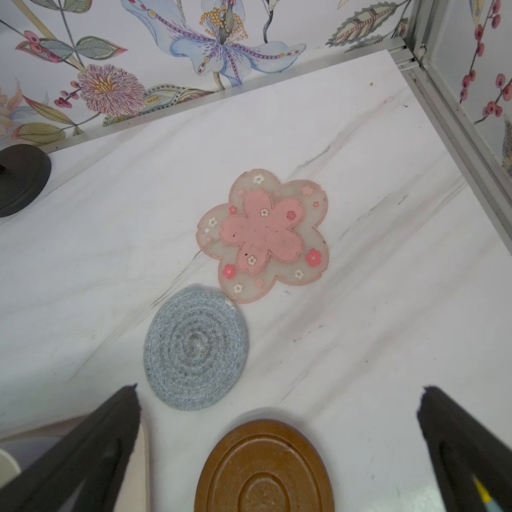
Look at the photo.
find the forward offset of the grey-blue crocheted coaster at x=195, y=353 from the fingertips along the gripper's pointing direction Answer: About 0.142 m
Does reaching the pink flower coaster at x=263, y=239 mean moving the hand left or right? Answer: Left
Which direction, up or down in its own view, must the hand go to point right at the brown coaster at x=263, y=470? Answer: Down
Determine the left-right offset of the grey-blue crocheted coaster at x=195, y=353 from the fingertips. Answer: 0.076 m left
